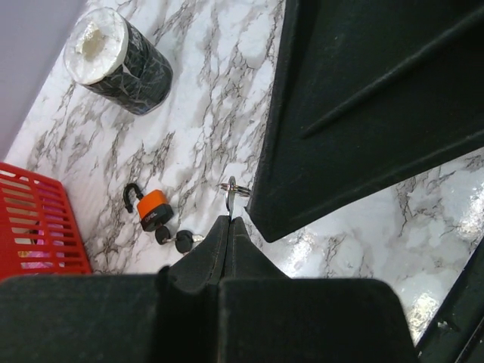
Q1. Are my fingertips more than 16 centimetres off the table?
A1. yes

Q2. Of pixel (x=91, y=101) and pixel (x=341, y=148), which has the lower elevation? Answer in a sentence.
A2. Of pixel (x=91, y=101) and pixel (x=341, y=148), pixel (x=91, y=101) is lower.

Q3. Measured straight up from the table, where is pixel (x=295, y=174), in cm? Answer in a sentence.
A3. Relative to the table, the height of pixel (x=295, y=174) is 25.9 centimetres.

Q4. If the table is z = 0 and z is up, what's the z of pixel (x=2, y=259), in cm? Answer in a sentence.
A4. Measured up from the table, pixel (x=2, y=259) is at 13.0 centimetres.

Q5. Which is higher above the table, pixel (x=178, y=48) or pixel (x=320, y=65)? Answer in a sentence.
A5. The one that's higher is pixel (x=320, y=65).

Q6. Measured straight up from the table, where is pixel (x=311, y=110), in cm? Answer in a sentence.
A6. Relative to the table, the height of pixel (x=311, y=110) is 26.7 centimetres.

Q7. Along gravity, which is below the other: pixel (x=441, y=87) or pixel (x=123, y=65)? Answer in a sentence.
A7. Of pixel (x=441, y=87) and pixel (x=123, y=65), pixel (x=123, y=65) is lower.

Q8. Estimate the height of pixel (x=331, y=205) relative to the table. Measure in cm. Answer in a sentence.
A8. Relative to the table, the height of pixel (x=331, y=205) is 25.4 centimetres.

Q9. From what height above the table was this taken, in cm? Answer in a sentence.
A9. The camera is 34.3 centimetres above the table.

